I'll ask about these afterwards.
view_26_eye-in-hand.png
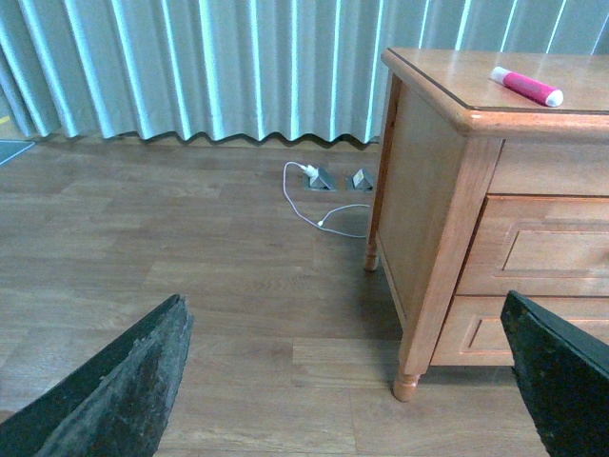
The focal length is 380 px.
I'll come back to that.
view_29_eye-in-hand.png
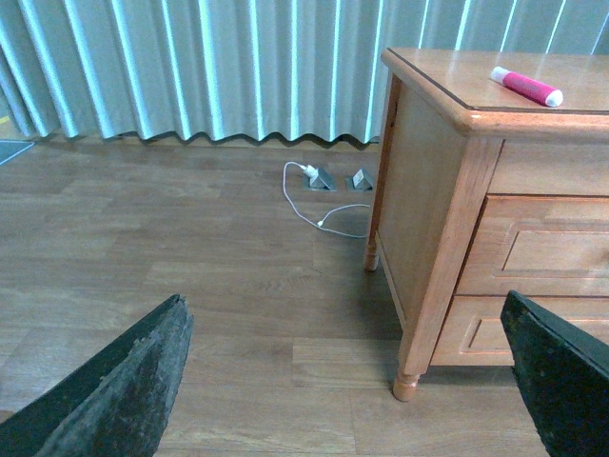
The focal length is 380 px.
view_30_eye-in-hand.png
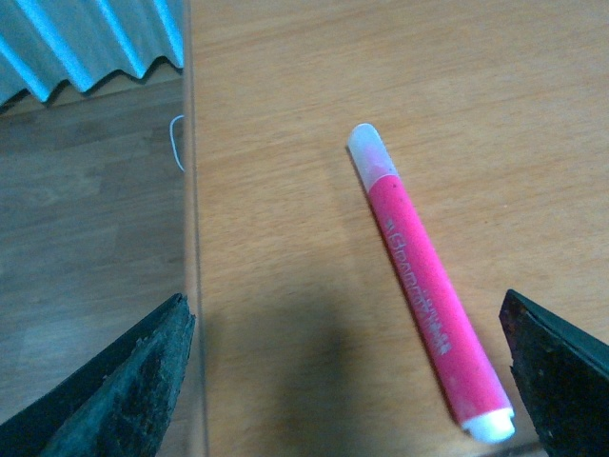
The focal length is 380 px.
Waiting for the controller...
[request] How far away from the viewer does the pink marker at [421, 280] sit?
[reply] Somewhere near 0.134 m.
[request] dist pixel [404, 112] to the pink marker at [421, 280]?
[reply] Roughly 0.111 m.
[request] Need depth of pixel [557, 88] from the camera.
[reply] Maybe 0.204 m.
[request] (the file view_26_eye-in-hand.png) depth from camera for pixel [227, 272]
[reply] Roughly 0.969 m.
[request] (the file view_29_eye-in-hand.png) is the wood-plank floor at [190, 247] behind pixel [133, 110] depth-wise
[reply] nope
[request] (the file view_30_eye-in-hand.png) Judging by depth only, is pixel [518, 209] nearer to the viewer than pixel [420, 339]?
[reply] nope
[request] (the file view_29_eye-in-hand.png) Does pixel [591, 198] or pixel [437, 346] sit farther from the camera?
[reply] Pixel [437, 346], I'd say.
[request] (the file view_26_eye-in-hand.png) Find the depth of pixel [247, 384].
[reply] It's about 0.697 m away.
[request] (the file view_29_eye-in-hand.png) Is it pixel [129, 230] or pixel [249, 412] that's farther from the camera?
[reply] It would be pixel [129, 230].
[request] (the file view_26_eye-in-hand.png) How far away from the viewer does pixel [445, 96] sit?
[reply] It's 0.409 m away.
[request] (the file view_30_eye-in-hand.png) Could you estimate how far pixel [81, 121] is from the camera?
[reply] 1.145 m, roughly.
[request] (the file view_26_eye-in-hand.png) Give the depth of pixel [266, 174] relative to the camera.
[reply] Roughly 1.476 m from the viewpoint.
